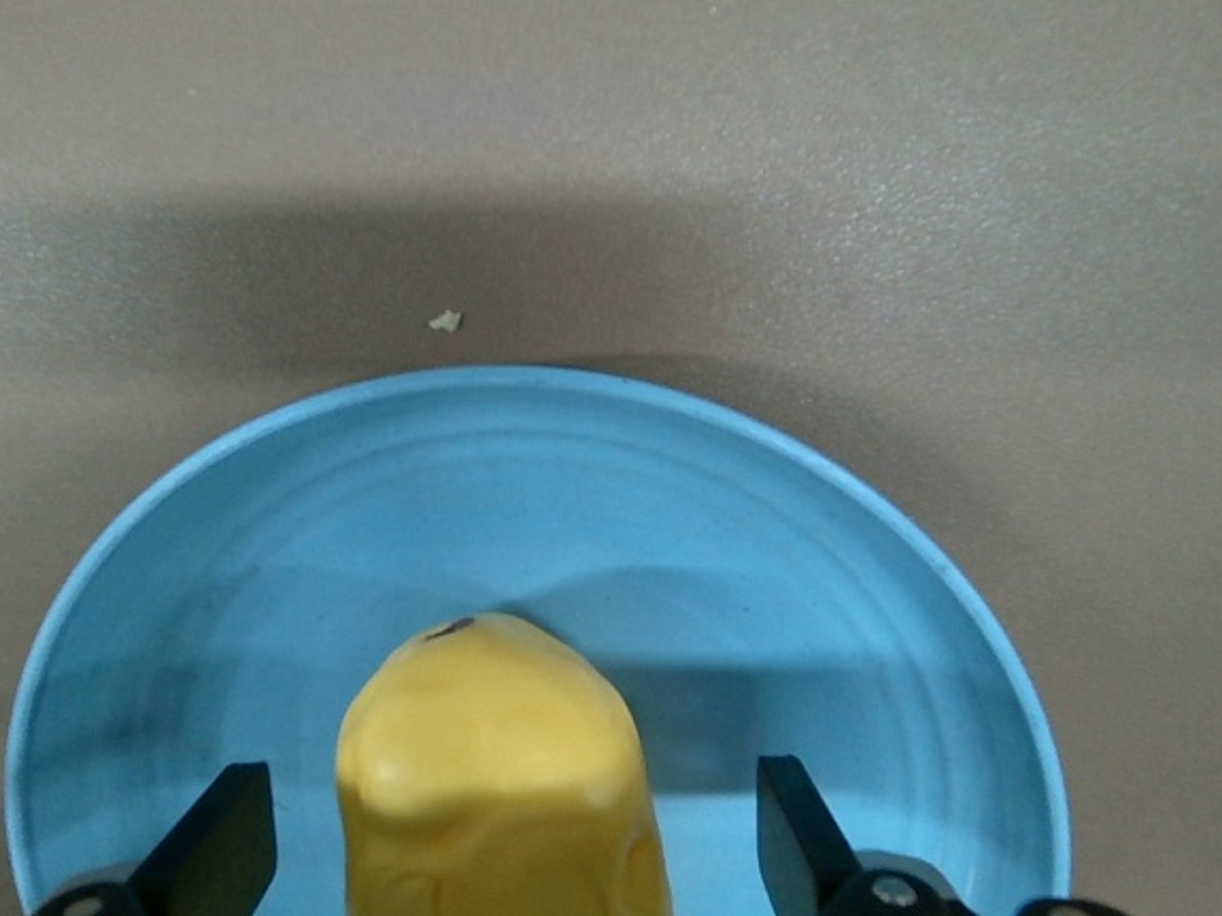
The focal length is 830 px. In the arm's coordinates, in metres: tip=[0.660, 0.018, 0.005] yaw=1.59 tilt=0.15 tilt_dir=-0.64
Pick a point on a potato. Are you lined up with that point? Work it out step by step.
Potato: at (504, 817)
Where the gripper would land: (516, 776)
Gap right in the image: about 0.002 m
Gap up in the image: about 0.013 m, after correcting for the viewing angle (in raw pixels, the point is below the landing spot)
Image right, in the arm's axes = (cos(yaw), sin(yaw)) = (cos(1.59), sin(1.59)) = (-0.019, 1.000)
Image up, in the arm's axes = (-sin(yaw), cos(yaw)) = (-1.000, -0.019)
Move = gap right * image right + gap up * image up = 0.002 * (-0.019, 1.000) + 0.013 * (-1.000, -0.019) = (-0.013, 0.002) m
Target = tip + move = (0.660, 0.018) + (-0.013, 0.002) = (0.647, 0.020) m
Length of the move = sqrt((-0.013)^2 + 0.002^2) = 0.013 m
Lined up (within 0.02 m)? 0.013 < 0.02, so yes
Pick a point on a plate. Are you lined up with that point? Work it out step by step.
Plate: at (842, 604)
Where the gripper would land: (516, 776)
Gap right in the image: about 0.063 m
Gap up in the image: about 0.036 m
Image right, in the arm's axes = (cos(yaw), sin(yaw)) = (cos(1.59), sin(1.59)) = (-0.019, 1.000)
Image up, in the arm's axes = (-sin(yaw), cos(yaw)) = (-1.000, -0.019)
Move = gap right * image right + gap up * image up = 0.063 * (-0.019, 1.000) + 0.036 * (-1.000, -0.019) = (-0.037, 0.062) m
Target = tip + move = (0.660, 0.018) + (-0.037, 0.062) = (0.623, 0.080) m
Length of the move = sqrt((-0.037)^2 + 0.062^2) = 0.072 m
Lined up (within 0.02 m)? 0.072 >= 0.02, so no
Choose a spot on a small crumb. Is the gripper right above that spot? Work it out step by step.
Small crumb: at (443, 321)
Where the gripper would land: (516, 776)
Gap right in the image: about -0.013 m
Gap up in the image: about 0.089 m
Image right, in the arm's axes = (cos(yaw), sin(yaw)) = (cos(1.59), sin(1.59)) = (-0.019, 1.000)
Image up, in the arm's axes = (-sin(yaw), cos(yaw)) = (-1.000, -0.019)
Move = gap right * image right + gap up * image up = -0.013 * (-0.019, 1.000) + 0.089 * (-1.000, -0.019) = (-0.089, -0.015) m
Target = tip + move = (0.660, 0.018) + (-0.089, -0.015) = (0.571, 0.003) m
Length of the move = sqrt((-0.089)^2 + (-0.015)^2) = 0.090 m
Lined up (within 0.02 m)? 0.090 >= 0.02, so no
